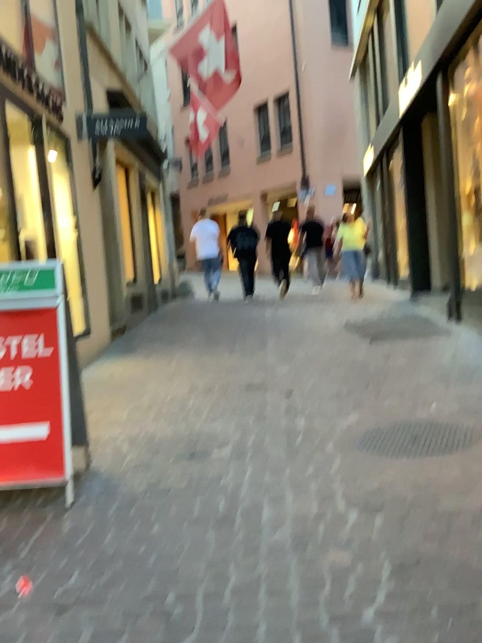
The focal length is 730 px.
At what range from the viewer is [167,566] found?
2904 millimetres

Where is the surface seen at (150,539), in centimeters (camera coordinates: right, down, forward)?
(-39, 95, 320)

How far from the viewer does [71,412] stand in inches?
158

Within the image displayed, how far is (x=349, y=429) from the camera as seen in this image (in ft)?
15.5

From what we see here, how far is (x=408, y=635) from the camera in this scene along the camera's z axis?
7.30 ft

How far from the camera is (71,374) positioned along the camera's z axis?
399 cm

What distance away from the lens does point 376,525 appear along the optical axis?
3133 mm

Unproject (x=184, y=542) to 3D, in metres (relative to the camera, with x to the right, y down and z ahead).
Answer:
(-0.24, 0.95, 3.14)

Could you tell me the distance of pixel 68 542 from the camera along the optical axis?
3210 millimetres

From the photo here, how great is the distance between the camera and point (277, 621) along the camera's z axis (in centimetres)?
242

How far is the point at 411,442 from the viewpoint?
4.29 meters

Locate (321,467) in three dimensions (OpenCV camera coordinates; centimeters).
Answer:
(45, 81, 404)

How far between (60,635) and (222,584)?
0.61 m
